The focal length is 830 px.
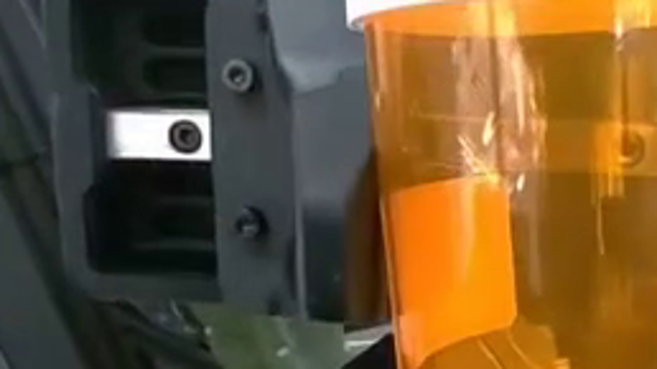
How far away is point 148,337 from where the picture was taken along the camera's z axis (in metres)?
0.60

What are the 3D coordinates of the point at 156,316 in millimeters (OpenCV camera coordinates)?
(-115, 92, 603)

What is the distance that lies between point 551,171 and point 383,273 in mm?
31

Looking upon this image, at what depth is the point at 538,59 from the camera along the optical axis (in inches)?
2.88

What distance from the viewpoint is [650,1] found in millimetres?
70

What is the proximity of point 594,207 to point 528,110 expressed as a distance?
11mm

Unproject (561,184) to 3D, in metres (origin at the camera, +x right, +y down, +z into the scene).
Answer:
(0.021, 0.000, 0.074)

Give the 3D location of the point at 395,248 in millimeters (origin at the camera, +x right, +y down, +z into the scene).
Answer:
(7, 7, 89)

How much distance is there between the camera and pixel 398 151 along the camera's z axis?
86mm

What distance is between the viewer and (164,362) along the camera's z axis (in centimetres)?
61.6

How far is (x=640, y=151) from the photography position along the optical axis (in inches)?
2.84

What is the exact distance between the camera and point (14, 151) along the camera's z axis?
58.2 centimetres

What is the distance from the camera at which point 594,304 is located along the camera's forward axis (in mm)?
74

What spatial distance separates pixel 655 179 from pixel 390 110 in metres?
0.03

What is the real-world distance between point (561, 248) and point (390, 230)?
2.1cm

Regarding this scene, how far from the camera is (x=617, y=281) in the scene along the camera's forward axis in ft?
0.24
